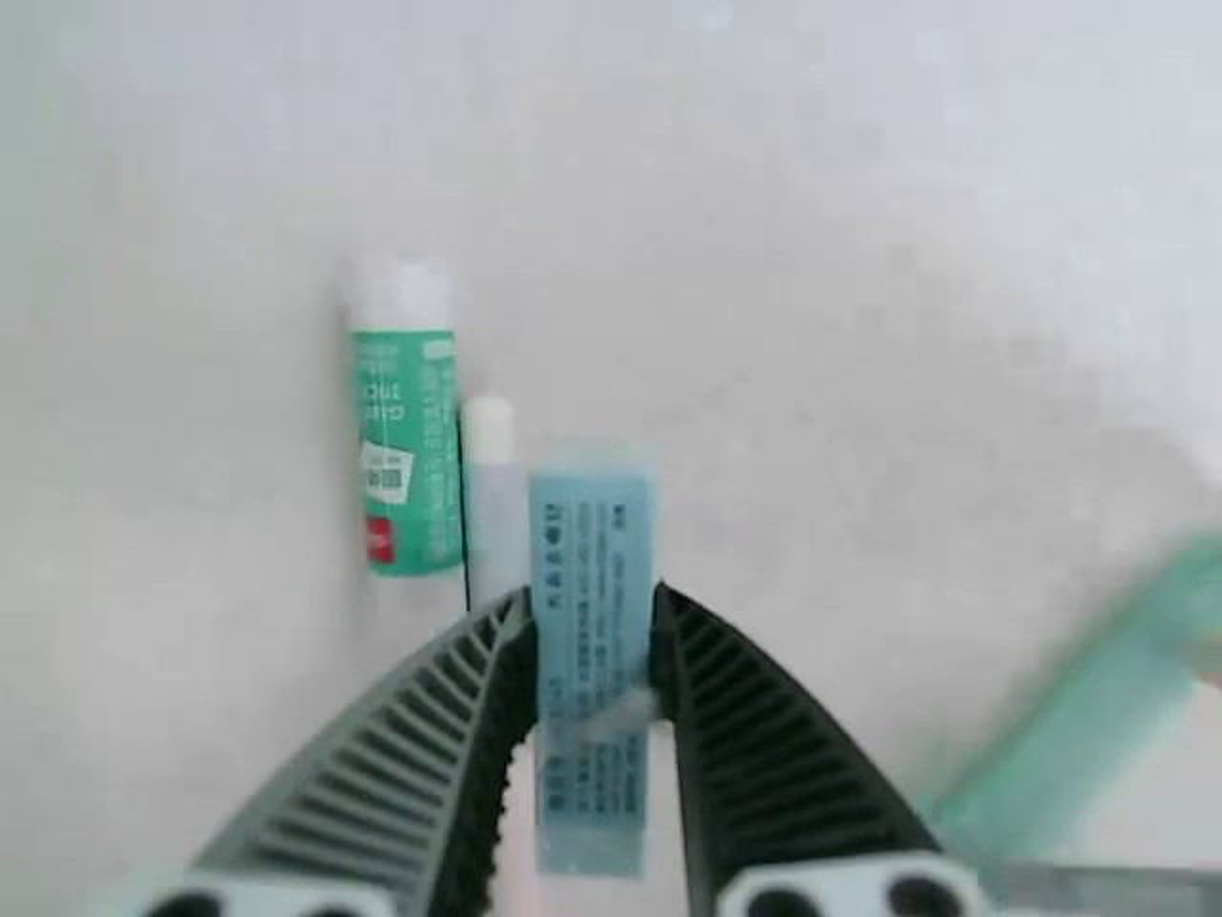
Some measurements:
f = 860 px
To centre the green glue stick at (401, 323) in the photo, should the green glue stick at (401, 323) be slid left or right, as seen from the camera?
right
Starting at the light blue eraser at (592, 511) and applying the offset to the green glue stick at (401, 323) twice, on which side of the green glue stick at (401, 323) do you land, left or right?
left
